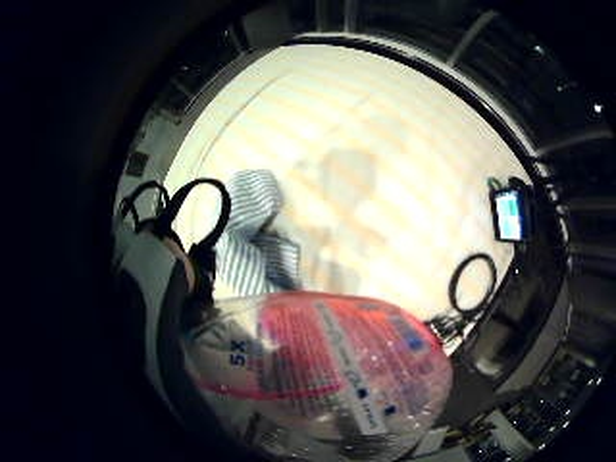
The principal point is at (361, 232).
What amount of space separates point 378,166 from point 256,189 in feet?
0.755

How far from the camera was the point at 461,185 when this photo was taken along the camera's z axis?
29.5 cm

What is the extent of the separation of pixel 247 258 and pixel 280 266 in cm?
7.6

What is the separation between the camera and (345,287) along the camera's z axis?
288 mm

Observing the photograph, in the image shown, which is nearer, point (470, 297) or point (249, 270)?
point (249, 270)

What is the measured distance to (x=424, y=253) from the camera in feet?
0.970

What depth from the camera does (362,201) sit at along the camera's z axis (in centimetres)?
28.6

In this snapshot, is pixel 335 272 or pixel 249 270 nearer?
pixel 249 270

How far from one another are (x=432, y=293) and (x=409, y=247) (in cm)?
11.9

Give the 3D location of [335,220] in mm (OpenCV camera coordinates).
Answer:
(-46, -23, 284)

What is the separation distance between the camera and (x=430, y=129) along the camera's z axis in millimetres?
291

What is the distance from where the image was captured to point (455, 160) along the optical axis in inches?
11.56

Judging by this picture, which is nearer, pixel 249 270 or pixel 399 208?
pixel 249 270

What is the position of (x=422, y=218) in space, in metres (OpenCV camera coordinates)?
(0.120, -0.028, 0.293)

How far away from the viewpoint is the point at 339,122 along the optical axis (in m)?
0.278

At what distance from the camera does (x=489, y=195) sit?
0.979ft

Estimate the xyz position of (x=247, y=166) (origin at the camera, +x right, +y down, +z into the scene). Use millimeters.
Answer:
(-252, -147, 270)

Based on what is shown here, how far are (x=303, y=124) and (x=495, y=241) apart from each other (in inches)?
21.08

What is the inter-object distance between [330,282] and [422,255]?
7.35 inches

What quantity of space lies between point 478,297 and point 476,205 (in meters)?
0.233

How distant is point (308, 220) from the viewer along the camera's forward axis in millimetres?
282
